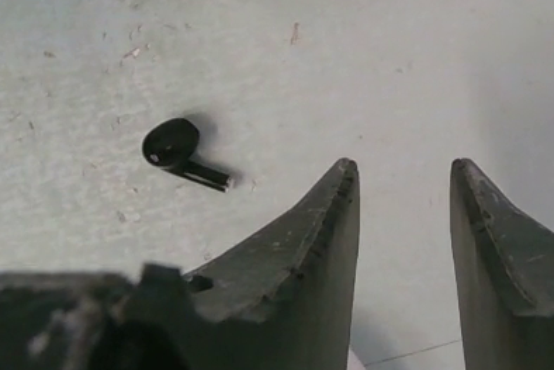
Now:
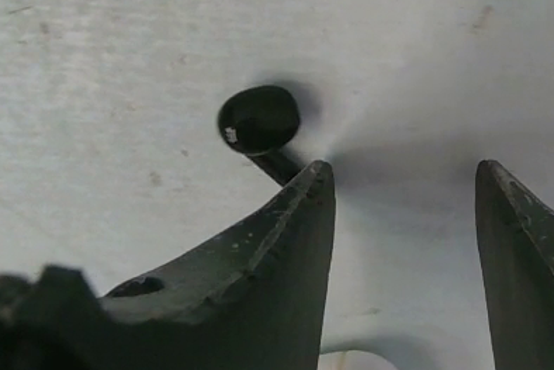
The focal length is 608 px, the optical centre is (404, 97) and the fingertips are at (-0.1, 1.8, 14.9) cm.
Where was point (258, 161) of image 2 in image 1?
[185, 174]
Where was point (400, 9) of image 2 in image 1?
[242, 43]
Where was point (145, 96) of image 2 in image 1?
[101, 154]
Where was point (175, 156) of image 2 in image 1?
[129, 195]
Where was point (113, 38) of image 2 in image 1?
[73, 119]
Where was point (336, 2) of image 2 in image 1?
[201, 51]
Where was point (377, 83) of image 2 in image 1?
[245, 98]
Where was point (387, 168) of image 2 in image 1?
[274, 160]
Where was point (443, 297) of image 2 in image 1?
[382, 273]
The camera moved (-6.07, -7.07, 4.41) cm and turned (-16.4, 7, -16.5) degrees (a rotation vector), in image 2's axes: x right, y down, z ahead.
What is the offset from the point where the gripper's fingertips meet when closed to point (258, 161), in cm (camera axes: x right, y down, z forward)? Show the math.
Match in image 1: (185, 174)
Lens distortion: small
Corrected for the turn = (185, 174) rotated by (16.4, -7, 16.5) degrees = (104, -82)
Parallax in y = -82 - 161 = -243 px
Pixels from centre = -82 - 97 = -179 px
Depth = (focal length · move down - pixels from centre · move ahead) / parallax = (608 · (-7.07) - (-179) · 4.41) / (-243) = (-4298.56 - (-789.39)) / (-243) = -3509.17 / (-243) = 14.4 cm
Right of the camera = (x - centre x) · depth / focal length = (258 - 404) · 14.4 / 608 = -3.5 cm
Down from the camera = (y - centre y) · depth / focal length = (161 - 97) · 14.4 / 608 = 1.5 cm
From the fingertips = (right, down, depth) - fingertips = (-3.5, 1.5, 14.4) - (-0.1, 1.8, 14.9) = (-3.4, -0.3, -0.5) cm
If I closed now, would that point be between the fingertips? maybe
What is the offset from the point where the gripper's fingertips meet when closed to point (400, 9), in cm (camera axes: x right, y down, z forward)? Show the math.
Match in image 1: (242, 43)
Lens distortion: small
Corrected for the turn = (242, 43) rotated by (16.4, -7, 16.5) degrees = (195, -209)
Parallax in y = -209 - 9 = -218 px
Pixels from centre = -209 - 97 = -306 px
Depth = (focal length · move down - pixels from centre · move ahead) / parallax = (608 · (-7.07) - (-306) · 4.41) / (-218) = (-4298.56 - (-1349.46)) / (-218) = -2949.1 / (-218) = 13.5 cm
Right of the camera = (x - centre x) · depth / focal length = (400 - 404) · 13.5 / 608 = -0.1 cm
Down from the camera = (y - centre y) · depth / focal length = (9 - 97) · 13.5 / 608 = -2.0 cm
From the fingertips = (right, down, depth) - fingertips = (-0.1, -2.0, 13.5) - (-0.1, 1.8, 14.9) = (0.0, -3.8, -1.4) cm
If I closed now, would that point be between the fingertips? no
